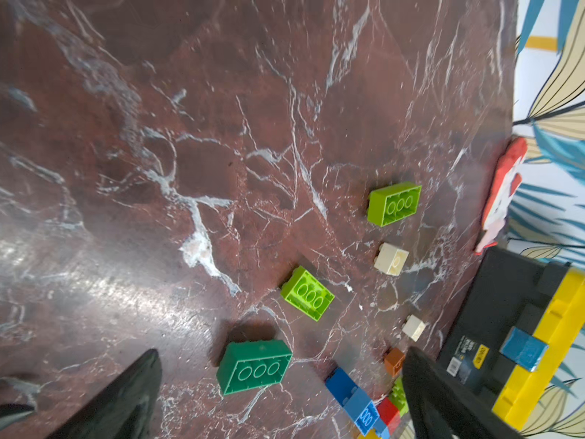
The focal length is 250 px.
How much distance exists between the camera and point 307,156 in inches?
8.03

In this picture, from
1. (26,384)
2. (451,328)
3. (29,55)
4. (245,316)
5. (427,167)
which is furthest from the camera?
(451,328)

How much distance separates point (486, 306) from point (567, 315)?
12.9 centimetres

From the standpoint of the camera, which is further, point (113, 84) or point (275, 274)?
point (275, 274)

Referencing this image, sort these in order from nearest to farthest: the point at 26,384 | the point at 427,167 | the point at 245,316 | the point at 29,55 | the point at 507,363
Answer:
the point at 29,55
the point at 26,384
the point at 245,316
the point at 427,167
the point at 507,363

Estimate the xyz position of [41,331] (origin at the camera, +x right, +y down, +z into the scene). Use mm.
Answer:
(-140, 59, 131)

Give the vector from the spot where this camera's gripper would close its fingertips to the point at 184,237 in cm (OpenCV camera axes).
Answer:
(-6.9, -3.9, 6.8)

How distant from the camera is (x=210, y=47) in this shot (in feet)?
0.45

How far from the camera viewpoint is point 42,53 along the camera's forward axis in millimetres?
101

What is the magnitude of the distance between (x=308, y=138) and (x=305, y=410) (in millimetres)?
340

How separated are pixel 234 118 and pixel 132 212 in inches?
3.25

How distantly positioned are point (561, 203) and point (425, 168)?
0.50 m

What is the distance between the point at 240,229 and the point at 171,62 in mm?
107

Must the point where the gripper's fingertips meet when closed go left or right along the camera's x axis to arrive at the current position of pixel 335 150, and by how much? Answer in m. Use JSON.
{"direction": "right", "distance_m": 0.041}

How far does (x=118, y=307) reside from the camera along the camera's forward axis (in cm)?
15.2

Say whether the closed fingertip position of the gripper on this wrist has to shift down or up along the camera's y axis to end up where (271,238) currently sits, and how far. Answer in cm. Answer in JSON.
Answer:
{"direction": "up", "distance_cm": 3.5}

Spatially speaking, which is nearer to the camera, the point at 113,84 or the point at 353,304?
the point at 113,84

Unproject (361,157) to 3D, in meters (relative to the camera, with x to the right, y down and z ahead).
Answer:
(0.067, -0.057, 0.244)

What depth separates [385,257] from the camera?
0.31 m

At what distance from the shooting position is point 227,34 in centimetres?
14.1

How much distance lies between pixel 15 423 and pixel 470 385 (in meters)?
0.80

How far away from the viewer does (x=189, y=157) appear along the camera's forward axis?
149 millimetres

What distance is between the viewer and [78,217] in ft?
0.41

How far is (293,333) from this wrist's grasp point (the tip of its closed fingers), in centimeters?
18.7

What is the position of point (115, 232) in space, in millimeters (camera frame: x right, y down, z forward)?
(-103, 7, 138)

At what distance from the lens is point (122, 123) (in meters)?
0.12

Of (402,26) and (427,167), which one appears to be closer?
(402,26)
